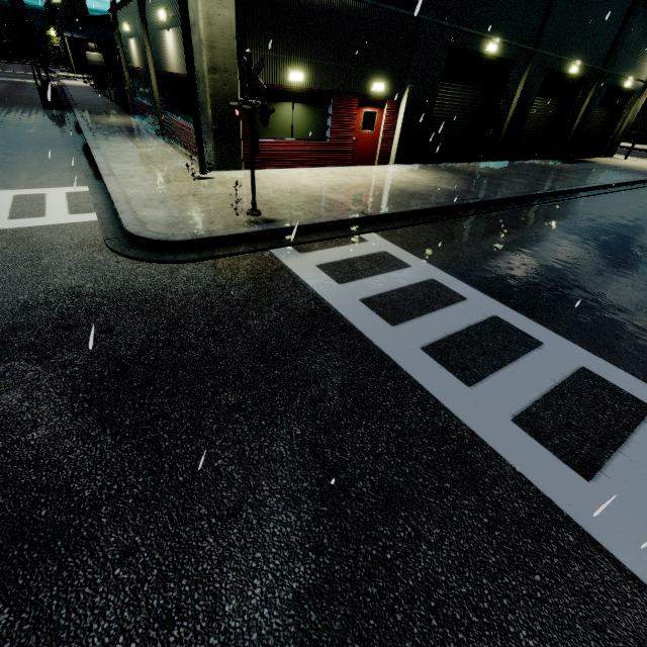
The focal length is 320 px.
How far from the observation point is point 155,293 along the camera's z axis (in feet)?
16.7

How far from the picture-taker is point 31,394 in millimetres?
3371

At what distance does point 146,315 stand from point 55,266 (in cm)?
234

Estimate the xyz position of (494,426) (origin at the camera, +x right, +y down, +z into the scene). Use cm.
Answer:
(191, 114, 360)

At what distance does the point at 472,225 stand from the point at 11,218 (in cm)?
1120

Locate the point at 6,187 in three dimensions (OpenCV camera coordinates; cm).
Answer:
(-817, -351, 834)

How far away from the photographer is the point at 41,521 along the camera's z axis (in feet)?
8.10

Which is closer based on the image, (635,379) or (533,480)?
(533,480)

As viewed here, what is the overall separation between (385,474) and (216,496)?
151 centimetres

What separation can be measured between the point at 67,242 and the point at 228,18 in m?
7.57

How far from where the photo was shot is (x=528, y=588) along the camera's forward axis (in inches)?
94.7

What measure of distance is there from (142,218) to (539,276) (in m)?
8.53

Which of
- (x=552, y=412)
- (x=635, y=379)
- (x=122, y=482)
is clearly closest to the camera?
(x=122, y=482)

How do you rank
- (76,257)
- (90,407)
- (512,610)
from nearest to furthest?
1. (512,610)
2. (90,407)
3. (76,257)

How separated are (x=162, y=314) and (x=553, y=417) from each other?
5233 mm

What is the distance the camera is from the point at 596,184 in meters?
15.3

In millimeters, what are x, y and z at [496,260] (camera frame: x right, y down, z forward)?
(3994, -1456, 7453)

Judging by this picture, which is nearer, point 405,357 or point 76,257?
point 405,357

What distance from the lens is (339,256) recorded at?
6.83 meters

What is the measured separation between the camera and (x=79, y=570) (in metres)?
2.25

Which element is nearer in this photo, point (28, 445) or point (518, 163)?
point (28, 445)

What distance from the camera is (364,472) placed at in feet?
9.91

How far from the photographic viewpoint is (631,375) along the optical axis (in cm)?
453
